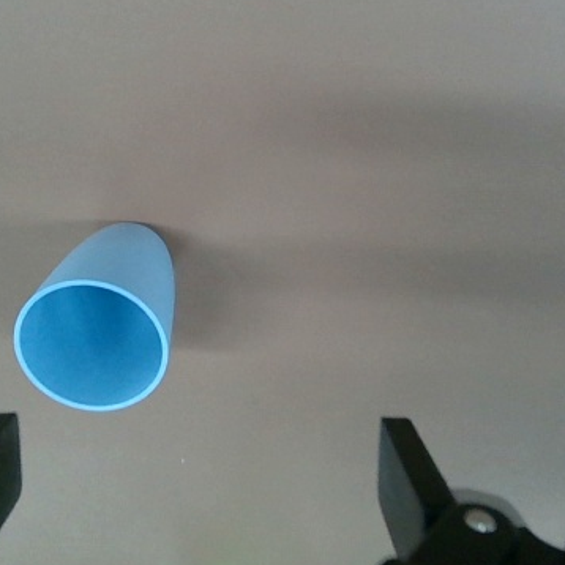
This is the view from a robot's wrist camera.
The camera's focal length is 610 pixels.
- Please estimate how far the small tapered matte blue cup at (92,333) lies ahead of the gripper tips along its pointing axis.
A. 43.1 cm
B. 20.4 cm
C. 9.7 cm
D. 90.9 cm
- B
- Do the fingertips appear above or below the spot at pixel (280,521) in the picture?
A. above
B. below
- A
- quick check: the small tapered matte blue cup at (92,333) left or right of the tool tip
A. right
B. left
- B
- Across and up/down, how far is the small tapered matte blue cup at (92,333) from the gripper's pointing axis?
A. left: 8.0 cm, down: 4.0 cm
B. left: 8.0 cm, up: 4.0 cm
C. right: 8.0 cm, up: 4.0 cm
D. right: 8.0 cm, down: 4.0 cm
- A
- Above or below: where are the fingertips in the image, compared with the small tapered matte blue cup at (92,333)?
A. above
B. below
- B
